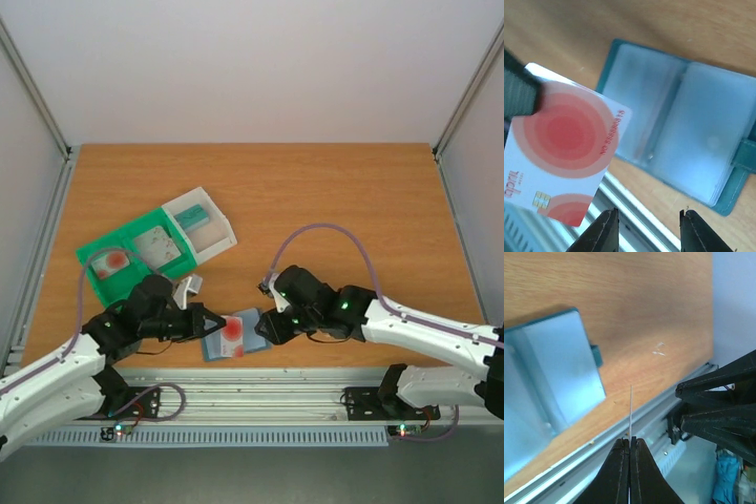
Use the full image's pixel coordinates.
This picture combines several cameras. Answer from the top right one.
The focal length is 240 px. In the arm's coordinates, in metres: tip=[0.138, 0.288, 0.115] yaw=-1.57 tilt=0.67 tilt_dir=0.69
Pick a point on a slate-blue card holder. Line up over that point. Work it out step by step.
Slate-blue card holder: at (692, 136)
Going straight down, the gripper lands at: (704, 189)
Offset right in the picture ≈ -0.009 m
Offset up in the picture ≈ 0.039 m
Picture right, in the arm's axes = (cos(yaw), sin(yaw)) = (cos(-1.57), sin(-1.57)) = (0.001, -1.000)
Picture up, in the arm's axes = (-sin(yaw), cos(yaw)) = (1.000, 0.001)
Move = offset right * picture right + offset up * picture up = -0.009 * (0.001, -1.000) + 0.039 * (1.000, 0.001) = (0.039, 0.009) m
New position = tip + move = (0.138, 0.288) + (0.039, 0.009) = (0.177, 0.297) m
Distance to move = sqrt(0.039^2 + 0.009^2) = 0.040 m
Lined up before the move (within 0.02 m)? 0.040 >= 0.02, so no
